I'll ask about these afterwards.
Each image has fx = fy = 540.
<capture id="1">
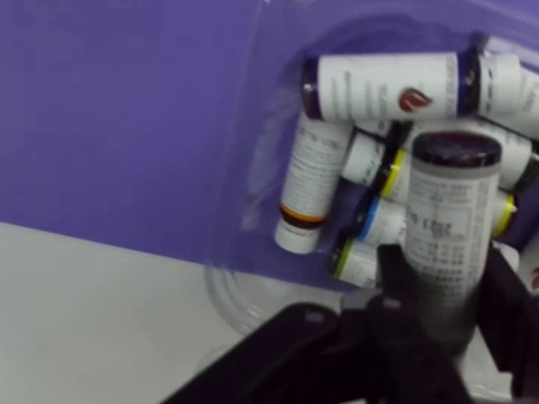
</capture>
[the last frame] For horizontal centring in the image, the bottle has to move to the left.
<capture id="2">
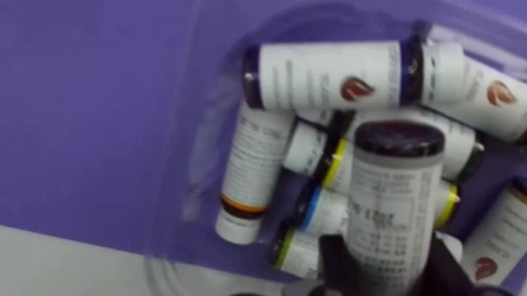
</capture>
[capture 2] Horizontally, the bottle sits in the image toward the right.
